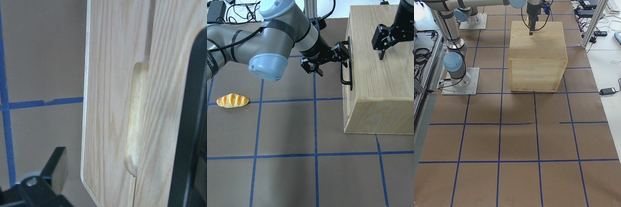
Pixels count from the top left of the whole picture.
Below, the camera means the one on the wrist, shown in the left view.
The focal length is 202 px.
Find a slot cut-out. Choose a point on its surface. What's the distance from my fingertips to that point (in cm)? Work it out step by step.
Where the fingertips would meet: at (127, 151), depth ≈ 15.9 cm
Slot cut-out: at (135, 120), depth ≈ 22.4 cm
Forward = object depth − fingertip depth = 22.4 − 15.9 = 6.5 cm
Right of the fingertips ≈ 1.4 cm
Down from the fingertips ≈ -1.9 cm
Straight-line distance = √(forward² + right² + down²) = √(6.5² + 1.4² + (-1.9)²) = 6.9 cm
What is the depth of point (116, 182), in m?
0.26
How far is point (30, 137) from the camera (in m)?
0.33
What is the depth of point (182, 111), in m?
0.13
